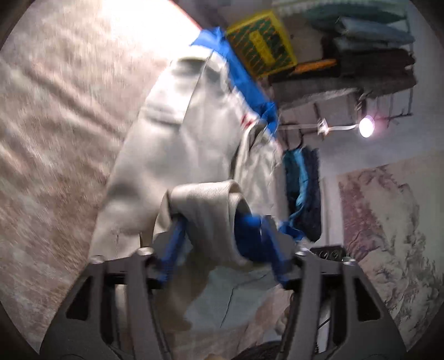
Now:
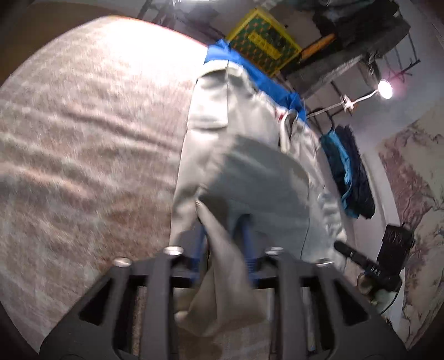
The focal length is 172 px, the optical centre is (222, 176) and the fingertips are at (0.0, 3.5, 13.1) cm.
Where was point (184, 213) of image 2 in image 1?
[114, 209]
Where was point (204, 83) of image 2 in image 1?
[176, 68]
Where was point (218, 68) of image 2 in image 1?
[198, 56]
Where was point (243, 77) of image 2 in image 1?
[222, 73]
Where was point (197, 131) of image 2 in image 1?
[148, 121]
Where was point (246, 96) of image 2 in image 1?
[217, 93]
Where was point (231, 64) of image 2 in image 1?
[214, 56]
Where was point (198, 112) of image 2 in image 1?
[156, 99]
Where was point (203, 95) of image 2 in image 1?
[169, 81]
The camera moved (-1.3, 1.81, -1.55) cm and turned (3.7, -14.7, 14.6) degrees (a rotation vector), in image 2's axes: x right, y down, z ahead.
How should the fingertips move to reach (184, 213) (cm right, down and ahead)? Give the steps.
Match in image 1: (114, 209)
Lens distortion: too large to triangulate
Estimated depth: about 13.3 cm
Right of the camera = (x - centre x) * depth / focal length = (184 - 222) * 13.3 / 172 = -2.9 cm
Down from the camera = (y - centre y) * depth / focal length = (213 - 176) * 13.3 / 172 = 2.9 cm
Offset = (right, down, depth) - fingertips = (-2.9, 2.9, 13.3) - (0.0, 3.5, 13.1) = (-2.9, -0.6, 0.2) cm
If I closed now, would that point be between the fingertips? maybe
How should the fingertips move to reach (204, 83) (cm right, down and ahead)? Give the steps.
Match in image 1: (176, 68)
Lens distortion: too large to triangulate
Estimated depth: about 21.5 cm
Right of the camera: about -2.6 cm
Down from the camera: about -13.1 cm
Offset = (right, down, depth) - fingertips = (-2.6, -13.1, 21.5) - (0.0, 3.5, 13.1) = (-2.6, -16.6, 8.4) cm
If I closed now, would that point be between the fingertips? no
